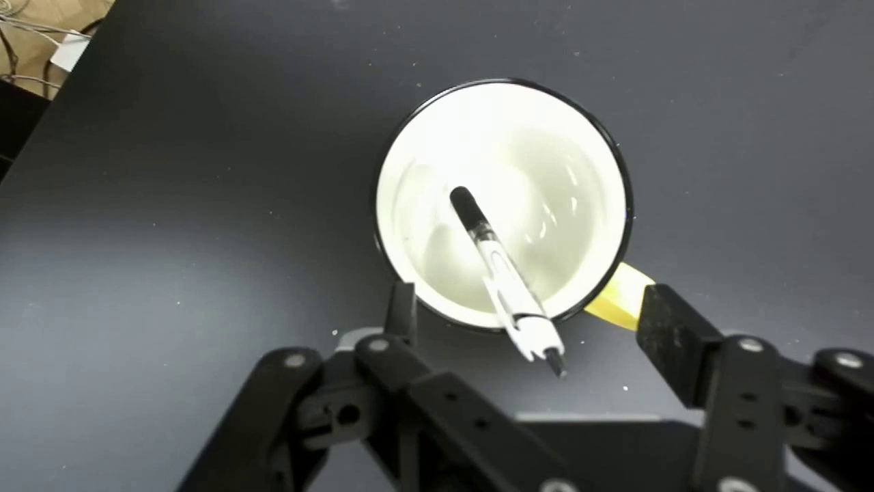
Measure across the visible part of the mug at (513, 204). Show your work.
True size ≈ 9.1 cm
Opposite edges: (373, 206), (631, 203)
Size in the image = sqrt((631 - 373)^2 + (206 - 203)^2) = 258 px
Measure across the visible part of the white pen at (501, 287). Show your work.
True size ≈ 1.3 cm
Opposite edges: (489, 295), (520, 275)
Size in the image = sqrt((520 - 489)^2 + (295 - 275)^2) = 37 px
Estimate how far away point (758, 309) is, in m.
0.26
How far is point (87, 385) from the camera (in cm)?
26.2
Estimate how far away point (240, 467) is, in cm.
8.2
